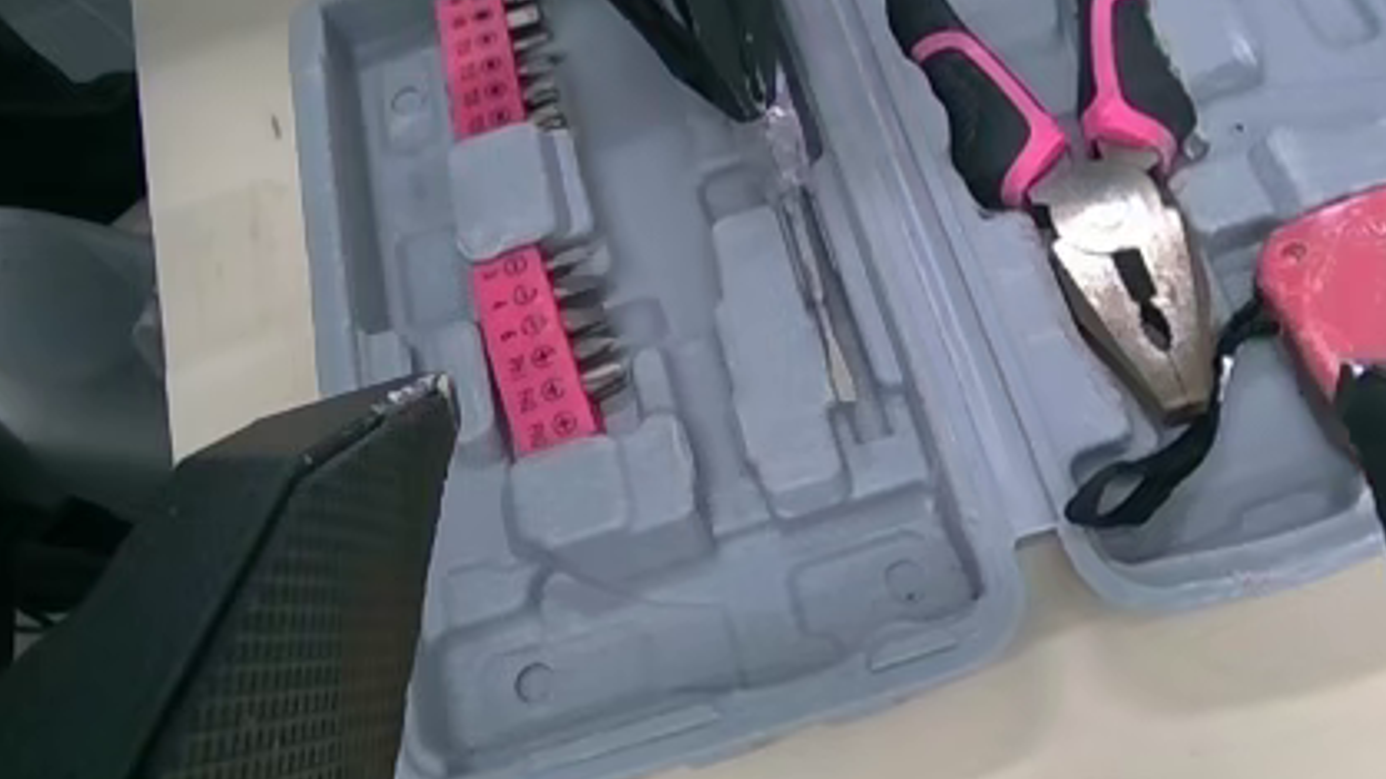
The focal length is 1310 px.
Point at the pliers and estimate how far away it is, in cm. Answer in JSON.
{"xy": [1122, 250], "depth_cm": 25.1}
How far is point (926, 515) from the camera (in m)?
0.240
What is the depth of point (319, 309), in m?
0.275
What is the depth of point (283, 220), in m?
0.307
